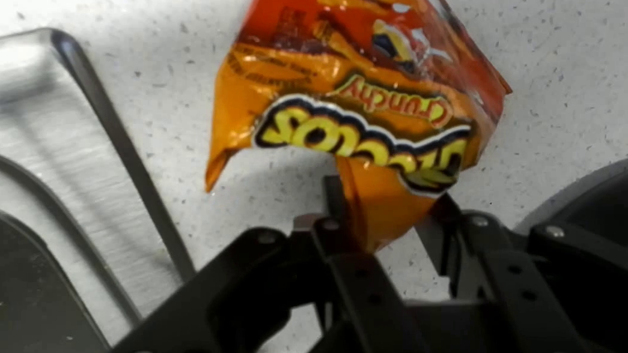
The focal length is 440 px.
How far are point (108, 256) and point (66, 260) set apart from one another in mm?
17

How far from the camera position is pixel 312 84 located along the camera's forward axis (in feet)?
0.40

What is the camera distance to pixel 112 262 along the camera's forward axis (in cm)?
18.9

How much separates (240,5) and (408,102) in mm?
78

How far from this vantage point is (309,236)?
127mm

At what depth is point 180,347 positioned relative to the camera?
83 millimetres

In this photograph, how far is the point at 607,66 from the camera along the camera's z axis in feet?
0.77

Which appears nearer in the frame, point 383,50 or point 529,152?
point 383,50

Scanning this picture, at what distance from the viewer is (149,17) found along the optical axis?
0.507 ft

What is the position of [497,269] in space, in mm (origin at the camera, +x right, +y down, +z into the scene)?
(40, 20, 97)

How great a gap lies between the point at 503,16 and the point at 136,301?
0.21m

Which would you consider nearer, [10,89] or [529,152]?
[10,89]

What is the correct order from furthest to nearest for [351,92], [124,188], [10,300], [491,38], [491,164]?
1. [10,300]
2. [491,164]
3. [491,38]
4. [124,188]
5. [351,92]

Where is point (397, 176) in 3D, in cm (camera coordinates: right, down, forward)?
(2.6, 0.0, 13.9)

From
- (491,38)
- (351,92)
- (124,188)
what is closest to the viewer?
(351,92)

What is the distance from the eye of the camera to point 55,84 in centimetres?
15.2

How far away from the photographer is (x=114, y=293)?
19.7 centimetres

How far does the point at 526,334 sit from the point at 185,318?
64mm

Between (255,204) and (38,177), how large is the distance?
8.7 cm

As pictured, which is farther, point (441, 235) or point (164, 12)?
point (164, 12)

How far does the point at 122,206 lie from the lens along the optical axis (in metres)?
0.18

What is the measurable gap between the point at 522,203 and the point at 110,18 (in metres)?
0.23

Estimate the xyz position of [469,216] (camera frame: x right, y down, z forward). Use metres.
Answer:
(0.045, 0.012, 0.130)
